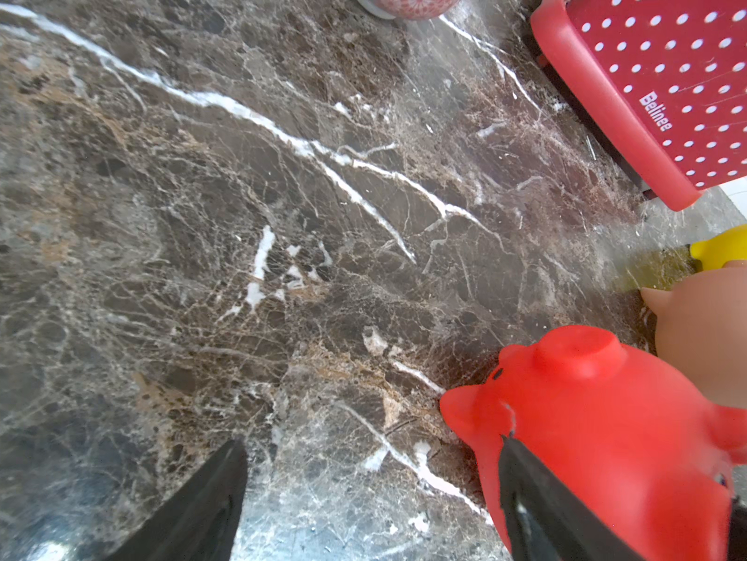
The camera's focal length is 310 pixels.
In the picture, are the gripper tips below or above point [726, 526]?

above

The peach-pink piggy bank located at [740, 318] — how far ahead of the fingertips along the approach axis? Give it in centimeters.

14.7

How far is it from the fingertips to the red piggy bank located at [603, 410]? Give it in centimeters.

9.4

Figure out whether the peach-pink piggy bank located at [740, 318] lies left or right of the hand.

right

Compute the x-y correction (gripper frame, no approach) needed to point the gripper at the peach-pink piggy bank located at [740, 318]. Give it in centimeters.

right: 29.5, down: 5.0

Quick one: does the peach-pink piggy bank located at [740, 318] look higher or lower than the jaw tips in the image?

higher

